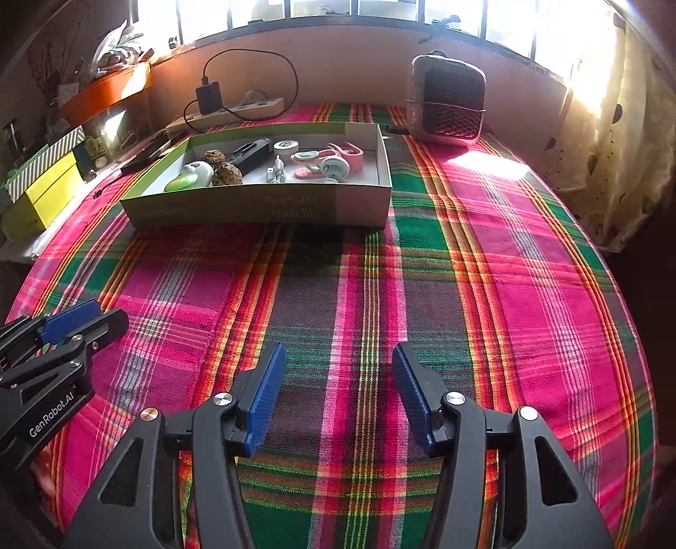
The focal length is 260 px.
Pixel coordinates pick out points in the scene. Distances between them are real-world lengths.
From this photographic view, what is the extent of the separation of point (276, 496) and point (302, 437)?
0.104ft

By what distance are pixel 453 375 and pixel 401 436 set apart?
42mm

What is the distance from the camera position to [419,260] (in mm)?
168

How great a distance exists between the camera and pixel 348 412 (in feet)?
0.359

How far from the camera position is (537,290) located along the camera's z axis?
5.94 inches

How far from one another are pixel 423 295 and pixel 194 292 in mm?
145

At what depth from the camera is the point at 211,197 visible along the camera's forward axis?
0.563 feet

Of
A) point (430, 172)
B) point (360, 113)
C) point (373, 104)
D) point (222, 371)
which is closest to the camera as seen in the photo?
point (222, 371)

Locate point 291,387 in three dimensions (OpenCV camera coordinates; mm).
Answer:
(-21, 50, 117)

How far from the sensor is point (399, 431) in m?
0.102

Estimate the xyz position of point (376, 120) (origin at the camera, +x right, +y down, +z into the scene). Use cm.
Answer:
(6.9, -28.3, 38.5)

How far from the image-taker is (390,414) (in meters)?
0.108

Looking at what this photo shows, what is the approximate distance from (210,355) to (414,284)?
0.126m

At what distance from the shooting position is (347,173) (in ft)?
0.728

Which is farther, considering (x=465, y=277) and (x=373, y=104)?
(x=373, y=104)

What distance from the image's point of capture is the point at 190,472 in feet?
0.275

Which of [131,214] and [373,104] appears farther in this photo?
[373,104]

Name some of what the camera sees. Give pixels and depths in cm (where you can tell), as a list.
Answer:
- shallow cardboard box (258,207): 17.9 cm
- white rounded gadget (199,170)
- pink mesh-fronted heater (448,101)
- green disc (181,184): 18.0 cm
- white round tin (286,147): 24.3 cm
